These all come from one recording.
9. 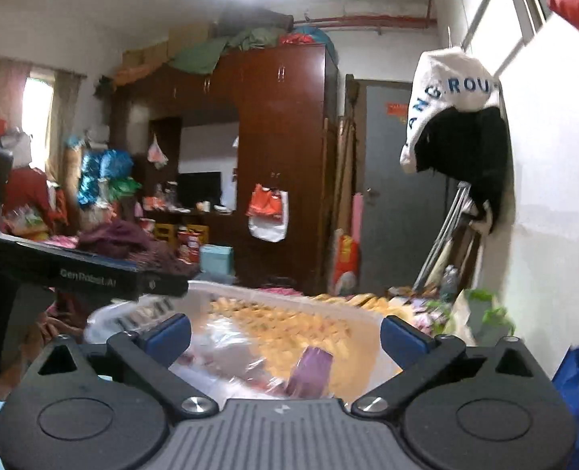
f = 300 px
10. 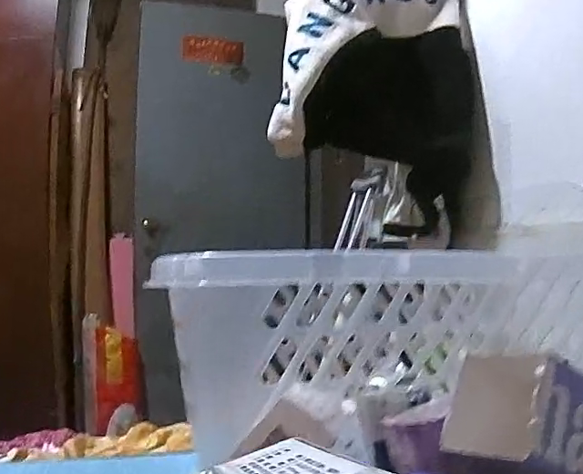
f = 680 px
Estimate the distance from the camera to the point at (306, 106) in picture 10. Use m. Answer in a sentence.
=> The camera is 1.48 meters from the point at (306, 106) in picture 10.
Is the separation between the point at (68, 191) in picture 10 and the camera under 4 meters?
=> Yes
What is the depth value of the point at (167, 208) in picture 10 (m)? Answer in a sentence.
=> The point at (167, 208) in picture 10 sits about 2.84 meters away.
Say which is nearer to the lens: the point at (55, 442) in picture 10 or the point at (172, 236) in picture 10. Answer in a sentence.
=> It's the point at (55, 442) in picture 10.
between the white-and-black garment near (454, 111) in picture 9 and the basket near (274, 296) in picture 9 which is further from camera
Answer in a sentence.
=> I'd go with the white-and-black garment.
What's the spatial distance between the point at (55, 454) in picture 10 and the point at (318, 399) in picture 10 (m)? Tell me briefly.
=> Just about 1.16 meters.
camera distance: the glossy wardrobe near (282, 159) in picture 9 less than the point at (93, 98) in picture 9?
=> Yes
